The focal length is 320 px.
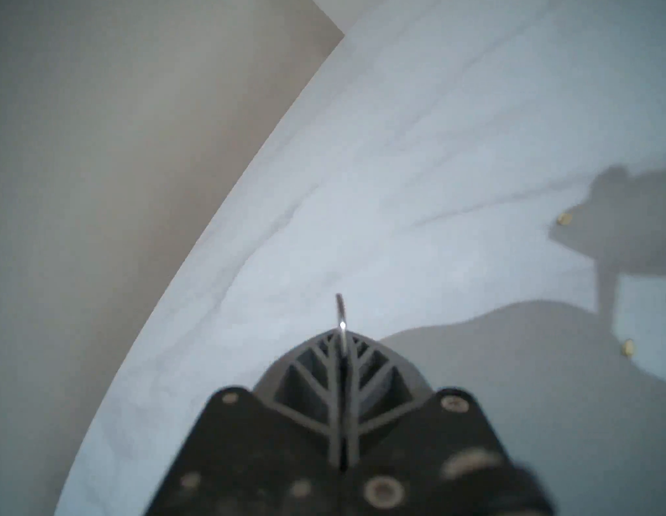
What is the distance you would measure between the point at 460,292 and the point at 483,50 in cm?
26.8

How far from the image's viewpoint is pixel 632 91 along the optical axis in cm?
15.1

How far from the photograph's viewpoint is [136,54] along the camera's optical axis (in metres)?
0.652

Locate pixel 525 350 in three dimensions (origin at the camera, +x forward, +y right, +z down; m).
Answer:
(0.140, 0.090, 0.044)

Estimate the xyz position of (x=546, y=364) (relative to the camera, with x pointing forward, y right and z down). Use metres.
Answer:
(0.131, 0.095, 0.048)

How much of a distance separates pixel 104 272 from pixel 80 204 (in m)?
0.171

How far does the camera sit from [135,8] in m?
0.618

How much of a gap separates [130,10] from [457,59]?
76.6 centimetres

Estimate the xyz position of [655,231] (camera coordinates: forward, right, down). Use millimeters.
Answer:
(117, 148, -11)

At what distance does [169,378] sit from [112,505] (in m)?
0.220

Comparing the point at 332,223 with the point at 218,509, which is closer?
the point at 218,509

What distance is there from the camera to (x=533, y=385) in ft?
0.428

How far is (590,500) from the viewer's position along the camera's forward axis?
91mm

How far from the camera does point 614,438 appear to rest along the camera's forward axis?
97 mm

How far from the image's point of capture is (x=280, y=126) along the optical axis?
0.697 m

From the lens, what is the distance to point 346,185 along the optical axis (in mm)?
349

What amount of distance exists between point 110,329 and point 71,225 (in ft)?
0.903

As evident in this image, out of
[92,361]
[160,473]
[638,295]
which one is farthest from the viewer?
[92,361]

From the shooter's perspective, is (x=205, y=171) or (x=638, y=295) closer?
(x=638, y=295)

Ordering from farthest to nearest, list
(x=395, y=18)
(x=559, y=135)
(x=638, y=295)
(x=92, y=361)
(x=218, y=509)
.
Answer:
(x=92, y=361) → (x=395, y=18) → (x=559, y=135) → (x=638, y=295) → (x=218, y=509)

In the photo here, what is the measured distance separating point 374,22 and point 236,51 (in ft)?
1.187

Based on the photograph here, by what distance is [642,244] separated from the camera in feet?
0.393

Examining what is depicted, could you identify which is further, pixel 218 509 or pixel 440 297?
pixel 440 297
